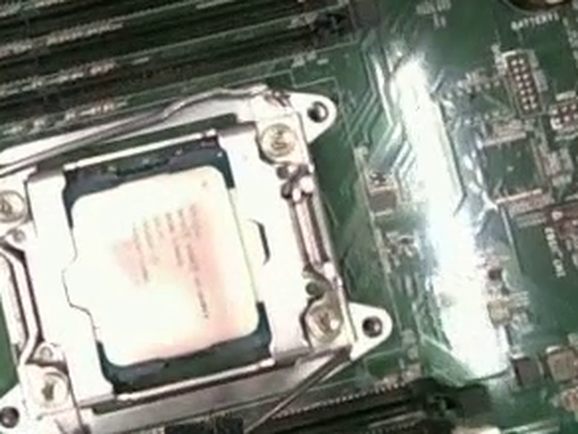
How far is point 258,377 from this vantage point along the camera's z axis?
200mm

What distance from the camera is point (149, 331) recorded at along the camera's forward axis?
7.52 inches

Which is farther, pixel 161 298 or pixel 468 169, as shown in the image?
pixel 468 169

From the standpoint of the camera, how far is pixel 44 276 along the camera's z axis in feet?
0.619

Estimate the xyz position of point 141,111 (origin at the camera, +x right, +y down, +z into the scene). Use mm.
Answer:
(-37, -27, 196)

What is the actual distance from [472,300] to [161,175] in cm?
8.6

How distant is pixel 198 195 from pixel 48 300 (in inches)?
1.77

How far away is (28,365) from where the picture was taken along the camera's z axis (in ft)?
0.619

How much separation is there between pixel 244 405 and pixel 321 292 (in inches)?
1.34

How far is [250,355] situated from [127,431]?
0.036 m

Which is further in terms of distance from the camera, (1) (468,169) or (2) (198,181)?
(1) (468,169)

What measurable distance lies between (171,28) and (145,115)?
23 mm

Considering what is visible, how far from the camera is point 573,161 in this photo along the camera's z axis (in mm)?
217

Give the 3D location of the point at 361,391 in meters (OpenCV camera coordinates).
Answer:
(0.017, 0.043, 0.207)

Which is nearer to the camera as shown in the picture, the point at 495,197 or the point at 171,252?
the point at 171,252

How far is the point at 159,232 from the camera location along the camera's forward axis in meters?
0.191

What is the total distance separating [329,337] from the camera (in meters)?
0.201

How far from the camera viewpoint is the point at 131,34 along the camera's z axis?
0.638 ft

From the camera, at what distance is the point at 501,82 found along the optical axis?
21.4 centimetres

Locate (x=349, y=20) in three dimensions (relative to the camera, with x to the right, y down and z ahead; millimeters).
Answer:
(14, -47, 189)

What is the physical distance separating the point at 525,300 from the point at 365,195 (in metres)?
0.049
